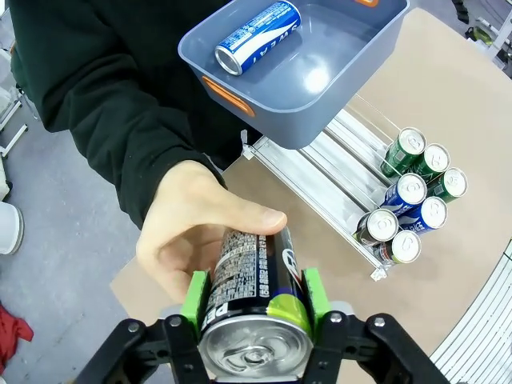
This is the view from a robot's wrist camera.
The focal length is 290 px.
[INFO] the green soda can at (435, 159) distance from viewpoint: 420 mm
